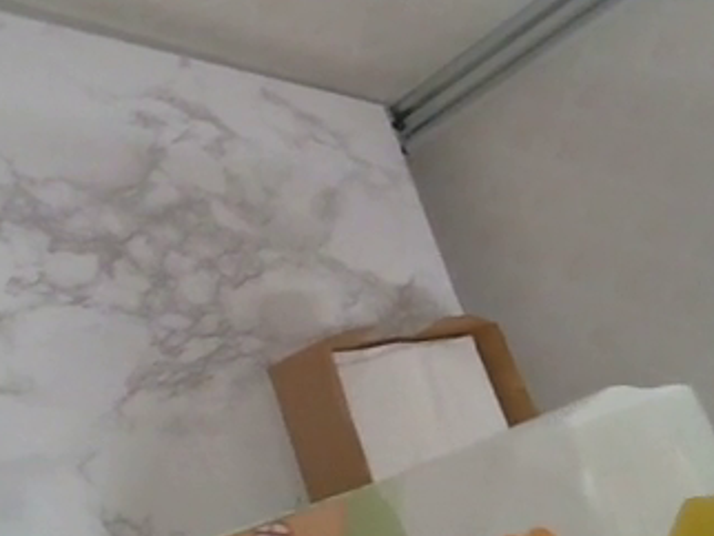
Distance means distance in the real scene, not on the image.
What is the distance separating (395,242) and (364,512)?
1.502ft

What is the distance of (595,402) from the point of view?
0.985ft

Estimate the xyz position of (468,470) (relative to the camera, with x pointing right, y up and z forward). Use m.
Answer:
(0.036, -0.067, 0.295)

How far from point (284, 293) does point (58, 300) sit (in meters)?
0.189

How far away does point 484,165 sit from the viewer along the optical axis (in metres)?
0.879

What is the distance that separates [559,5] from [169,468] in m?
0.553

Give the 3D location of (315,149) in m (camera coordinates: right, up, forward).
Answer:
(-0.036, 0.100, 0.737)

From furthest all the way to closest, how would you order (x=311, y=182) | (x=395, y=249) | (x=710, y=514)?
(x=395, y=249)
(x=311, y=182)
(x=710, y=514)

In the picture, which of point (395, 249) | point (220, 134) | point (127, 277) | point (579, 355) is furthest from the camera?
point (579, 355)

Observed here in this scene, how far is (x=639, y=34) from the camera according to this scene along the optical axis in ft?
2.586

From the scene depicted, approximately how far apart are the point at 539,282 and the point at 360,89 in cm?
24.8

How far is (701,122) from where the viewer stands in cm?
75.3

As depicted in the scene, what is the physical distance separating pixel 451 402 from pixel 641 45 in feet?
1.179

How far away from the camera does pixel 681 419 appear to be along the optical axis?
0.365 m

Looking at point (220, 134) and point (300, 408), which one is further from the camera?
point (220, 134)

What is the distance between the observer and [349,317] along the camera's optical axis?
0.670 m

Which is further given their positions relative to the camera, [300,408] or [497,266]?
[497,266]

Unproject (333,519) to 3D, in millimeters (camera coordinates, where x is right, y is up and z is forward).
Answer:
(-9, -95, 330)

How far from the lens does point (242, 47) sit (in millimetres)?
715

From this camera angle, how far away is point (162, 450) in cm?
48.8

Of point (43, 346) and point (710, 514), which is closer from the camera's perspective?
point (710, 514)

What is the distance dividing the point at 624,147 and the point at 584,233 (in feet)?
0.268

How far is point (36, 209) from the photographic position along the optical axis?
1.619 ft
